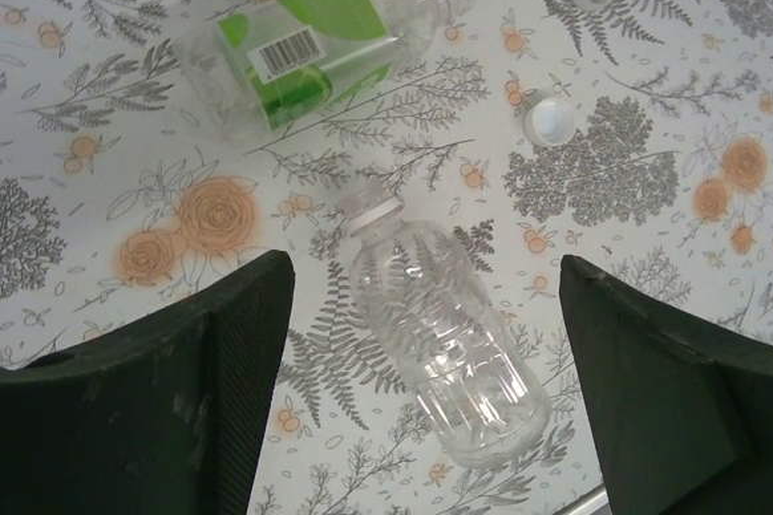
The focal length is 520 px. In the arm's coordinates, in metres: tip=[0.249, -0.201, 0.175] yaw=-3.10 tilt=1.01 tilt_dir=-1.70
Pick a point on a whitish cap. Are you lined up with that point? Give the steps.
Whitish cap: pixel (367, 215)
Going straight down, the gripper lands at: (355, 259)
Error right in the image ≈ 0.001 m
Error up in the image ≈ 0.023 m
Image right, in the arm's axes = (cos(yaw), sin(yaw)) = (cos(-3.10), sin(-3.10)) = (-0.999, -0.042)
Image up, in the arm's axes = (-sin(yaw), cos(yaw)) = (0.042, -0.999)
Move = error right × image right + error up × image up = 0.001 × (-0.999, -0.042) + 0.023 × (0.042, -0.999) = (0.000, -0.023) m
Target = tip + move = (0.249, -0.201) + (0.000, -0.023) = (0.249, -0.224) m
Distance to move = √(0.000² + (-0.023)²) = 0.023 m
Lined up (within 0.02 m)? 0.023 ≥ 0.02, so no
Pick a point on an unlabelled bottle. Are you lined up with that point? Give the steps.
Unlabelled bottle: pixel (445, 335)
Going straight down, the gripper lands at: (355, 259)
Error right in the image ≈ 0.056 m
Error up in the image ≈ -0.046 m
Image right, in the arm's axes = (cos(yaw), sin(yaw)) = (cos(-3.10), sin(-3.10)) = (-0.999, -0.042)
Image up, in the arm's axes = (-sin(yaw), cos(yaw)) = (0.042, -0.999)
Move = error right × image right + error up × image up = 0.056 × (-0.999, -0.042) + (-0.046) × (0.042, -0.999) = (-0.058, 0.044) m
Target = tip + move = (0.249, -0.201) + (-0.058, 0.044) = (0.191, -0.157) m
Distance to move = √((-0.058)² + 0.044²) = 0.073 m
Lined up (within 0.02 m)? 0.073 ≥ 0.02, so no
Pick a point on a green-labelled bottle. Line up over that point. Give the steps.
Green-labelled bottle: pixel (312, 44)
Going straight down, the gripper lands at: (355, 259)
Error right in the image ≈ -0.030 m
Error up in the image ≈ 0.104 m
Image right, in the arm's axes = (cos(yaw), sin(yaw)) = (cos(-3.10), sin(-3.10)) = (-0.999, -0.042)
Image up, in the arm's axes = (-sin(yaw), cos(yaw)) = (0.042, -0.999)
Move = error right × image right + error up × image up = -0.030 × (-0.999, -0.042) + 0.104 × (0.042, -0.999) = (0.034, -0.103) m
Target = tip + move = (0.249, -0.201) + (0.034, -0.103) = (0.283, -0.304) m
Distance to move = √(0.034² + (-0.103)²) = 0.108 m
Lined up to begin with (within 0.02 m)? 0.108 ≥ 0.02, so no
